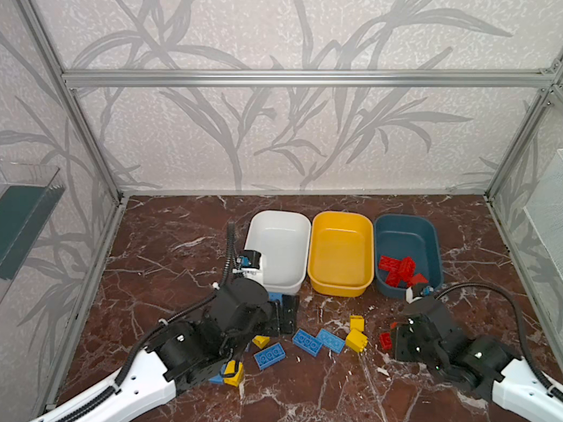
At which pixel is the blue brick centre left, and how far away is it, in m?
(305, 341), 0.907 m
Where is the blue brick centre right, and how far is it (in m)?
(325, 337), 0.930 m
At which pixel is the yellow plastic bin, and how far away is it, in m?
(341, 245), 1.085 m
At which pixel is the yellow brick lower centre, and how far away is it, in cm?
(356, 338), 90.3 cm
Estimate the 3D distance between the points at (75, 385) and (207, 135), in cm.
69.8
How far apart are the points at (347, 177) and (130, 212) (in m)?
0.67
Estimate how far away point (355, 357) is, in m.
0.91
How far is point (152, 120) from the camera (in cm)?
107.0
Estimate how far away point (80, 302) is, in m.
1.04
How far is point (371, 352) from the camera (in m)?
0.91
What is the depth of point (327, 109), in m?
1.05
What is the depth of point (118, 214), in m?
1.21
